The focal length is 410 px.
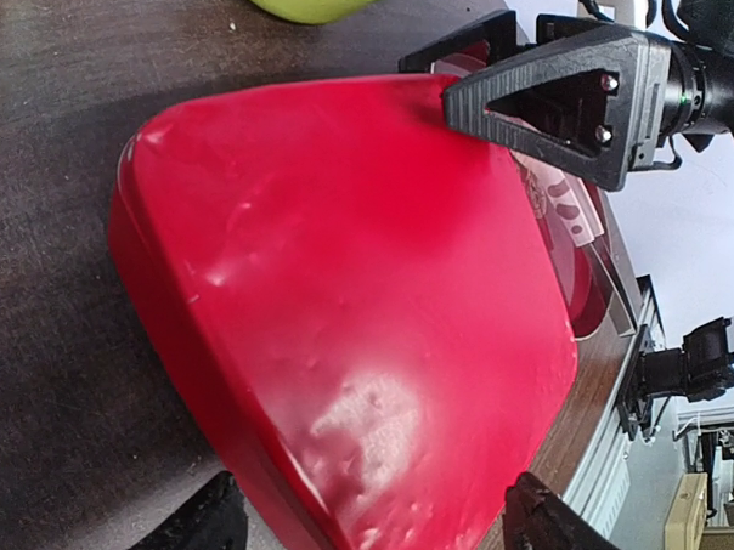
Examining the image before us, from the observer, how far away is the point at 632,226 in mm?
582

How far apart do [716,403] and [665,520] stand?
23.6 cm

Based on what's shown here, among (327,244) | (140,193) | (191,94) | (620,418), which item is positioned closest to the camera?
(140,193)

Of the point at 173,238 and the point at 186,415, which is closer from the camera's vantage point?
the point at 173,238

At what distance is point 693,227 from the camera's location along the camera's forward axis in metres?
0.51

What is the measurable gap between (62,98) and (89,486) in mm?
158

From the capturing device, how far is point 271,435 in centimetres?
9.2

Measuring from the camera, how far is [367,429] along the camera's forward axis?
10.9 cm

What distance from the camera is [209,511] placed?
0.07 metres

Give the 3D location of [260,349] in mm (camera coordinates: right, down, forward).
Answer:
(-26, 18, 95)

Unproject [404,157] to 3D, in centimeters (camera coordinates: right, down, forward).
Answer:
(1.3, -4.3, 14.3)

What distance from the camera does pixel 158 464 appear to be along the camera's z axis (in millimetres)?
129

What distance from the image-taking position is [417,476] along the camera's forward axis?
0.12 m

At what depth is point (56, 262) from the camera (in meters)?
0.12

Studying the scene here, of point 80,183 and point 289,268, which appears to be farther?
point 80,183

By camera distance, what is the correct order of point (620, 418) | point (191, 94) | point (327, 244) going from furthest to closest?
point (620, 418), point (191, 94), point (327, 244)

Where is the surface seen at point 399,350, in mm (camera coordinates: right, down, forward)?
(10, 23, 122)

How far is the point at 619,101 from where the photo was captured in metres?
0.12

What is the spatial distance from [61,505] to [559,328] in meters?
0.24

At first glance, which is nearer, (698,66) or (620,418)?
(698,66)

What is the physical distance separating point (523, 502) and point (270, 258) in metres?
0.09

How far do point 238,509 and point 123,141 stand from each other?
15.1 cm

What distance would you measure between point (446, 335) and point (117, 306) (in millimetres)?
123
